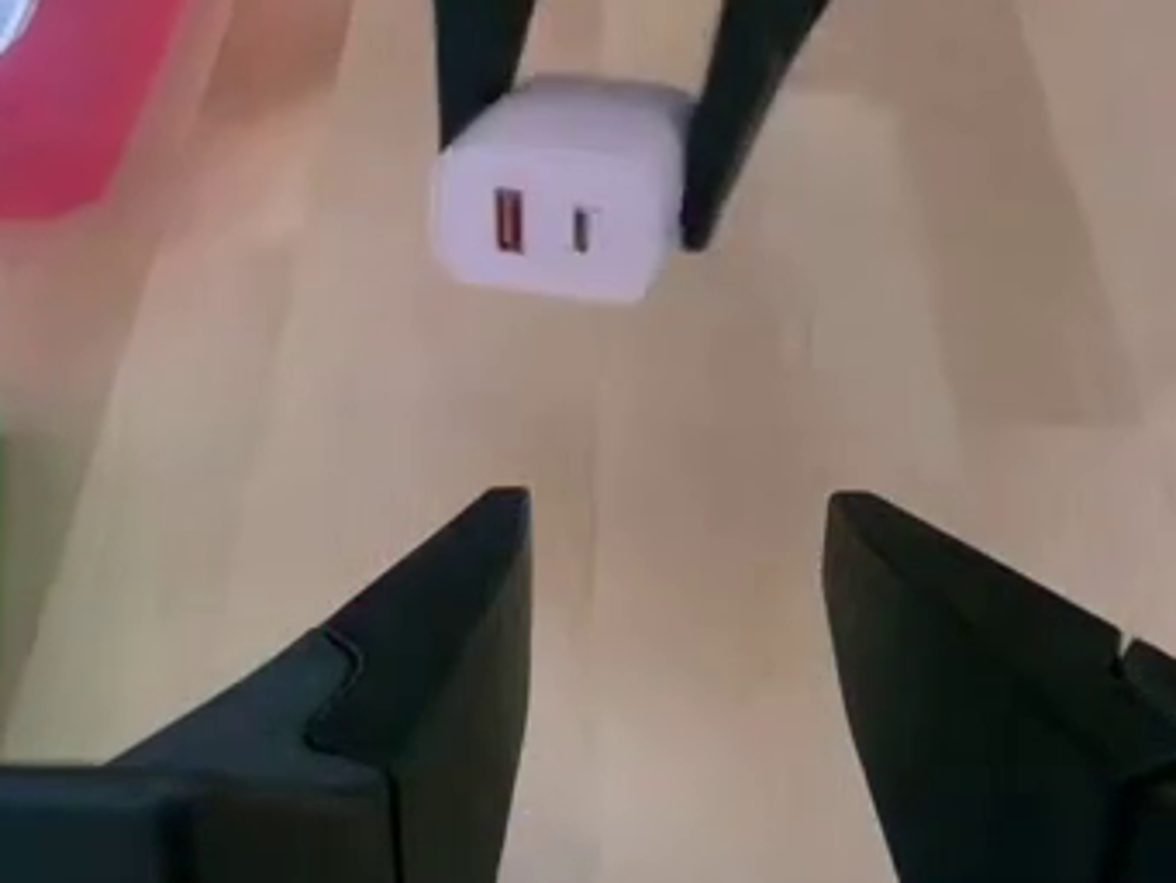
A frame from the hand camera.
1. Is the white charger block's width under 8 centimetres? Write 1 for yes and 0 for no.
1
